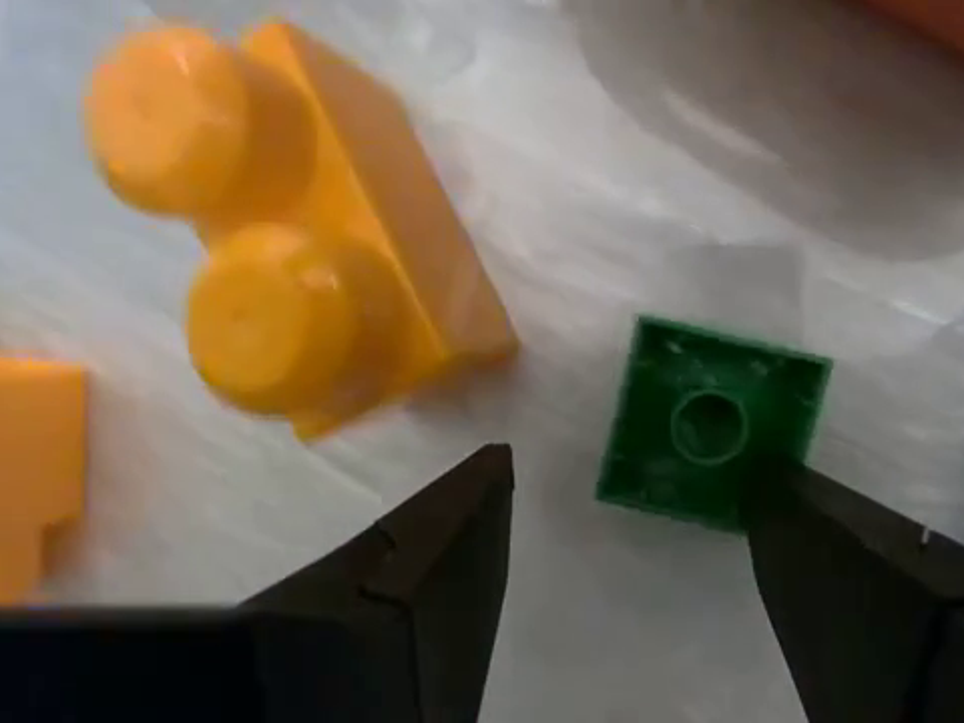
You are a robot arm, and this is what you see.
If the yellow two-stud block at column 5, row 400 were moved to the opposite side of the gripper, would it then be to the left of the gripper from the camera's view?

No

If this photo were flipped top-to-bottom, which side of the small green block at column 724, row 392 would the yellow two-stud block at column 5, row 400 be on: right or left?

Left

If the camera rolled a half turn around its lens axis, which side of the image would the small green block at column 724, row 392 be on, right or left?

Left

